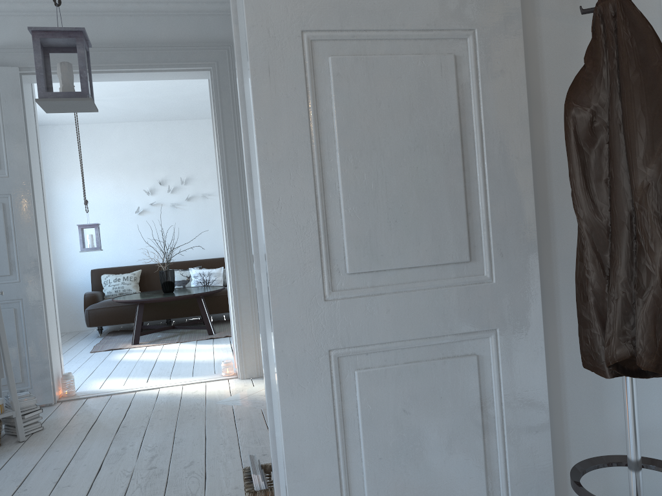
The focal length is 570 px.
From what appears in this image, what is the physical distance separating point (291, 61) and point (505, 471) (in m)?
1.10

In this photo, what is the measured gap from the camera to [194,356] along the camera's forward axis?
5.42 meters

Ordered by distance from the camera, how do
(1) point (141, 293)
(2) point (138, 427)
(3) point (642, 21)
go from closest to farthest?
1. (3) point (642, 21)
2. (2) point (138, 427)
3. (1) point (141, 293)

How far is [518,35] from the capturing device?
138cm

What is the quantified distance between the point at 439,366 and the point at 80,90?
2050 mm

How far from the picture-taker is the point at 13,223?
3905 mm

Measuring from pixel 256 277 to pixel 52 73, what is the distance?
158cm

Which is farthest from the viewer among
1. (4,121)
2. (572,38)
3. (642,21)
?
(4,121)

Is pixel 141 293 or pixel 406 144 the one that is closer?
pixel 406 144

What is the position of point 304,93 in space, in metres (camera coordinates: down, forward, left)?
(-0.37, 1.28, 0.06)

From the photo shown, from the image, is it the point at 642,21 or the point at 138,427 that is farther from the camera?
the point at 138,427

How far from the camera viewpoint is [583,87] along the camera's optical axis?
108 cm

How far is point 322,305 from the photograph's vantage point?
1297mm

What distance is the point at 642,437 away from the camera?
1.58 metres

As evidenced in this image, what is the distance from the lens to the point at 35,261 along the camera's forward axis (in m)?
3.95

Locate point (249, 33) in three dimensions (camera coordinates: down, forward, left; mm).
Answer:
(-491, 1248, 178)

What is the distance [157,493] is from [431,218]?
1810 millimetres

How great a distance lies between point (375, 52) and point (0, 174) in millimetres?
3469

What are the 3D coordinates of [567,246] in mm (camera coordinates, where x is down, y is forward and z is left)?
(-32, 1520, -628)

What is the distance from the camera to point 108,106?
697cm

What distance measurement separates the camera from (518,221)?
4.57ft

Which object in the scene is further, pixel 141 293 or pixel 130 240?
pixel 130 240

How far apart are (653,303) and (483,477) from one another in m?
0.62
